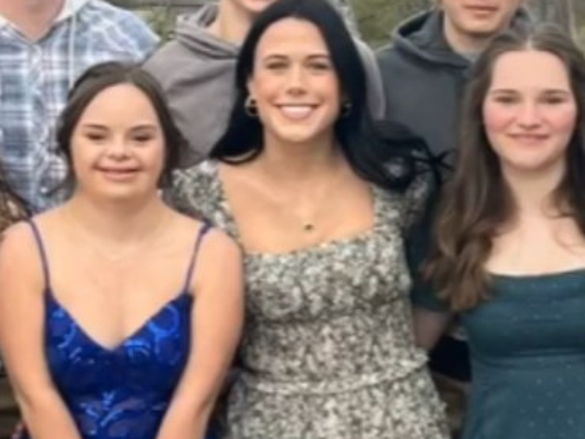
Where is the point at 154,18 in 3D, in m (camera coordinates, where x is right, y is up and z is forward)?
(-1.73, 2.53, 22.80)

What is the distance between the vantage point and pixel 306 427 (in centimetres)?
279

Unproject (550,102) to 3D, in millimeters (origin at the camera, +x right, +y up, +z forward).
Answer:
(392, 178, 2785)

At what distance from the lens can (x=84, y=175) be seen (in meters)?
2.74

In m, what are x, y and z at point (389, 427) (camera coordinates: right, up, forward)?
(0.15, -0.32, 2.81)

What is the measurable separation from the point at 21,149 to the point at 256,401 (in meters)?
0.65

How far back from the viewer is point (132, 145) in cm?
272

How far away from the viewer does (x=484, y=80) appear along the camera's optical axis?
111 inches

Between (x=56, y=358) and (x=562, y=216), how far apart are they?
81cm

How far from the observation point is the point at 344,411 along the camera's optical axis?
2.79 metres

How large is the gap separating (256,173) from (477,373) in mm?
468

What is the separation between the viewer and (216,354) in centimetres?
270

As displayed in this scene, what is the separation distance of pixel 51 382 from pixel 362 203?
0.56 m

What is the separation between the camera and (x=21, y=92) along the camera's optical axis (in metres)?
3.16

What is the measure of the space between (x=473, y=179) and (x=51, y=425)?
75 centimetres

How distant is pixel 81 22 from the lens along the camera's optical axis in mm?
3253

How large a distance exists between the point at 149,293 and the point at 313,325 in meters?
0.26

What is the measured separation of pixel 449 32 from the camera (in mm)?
3267
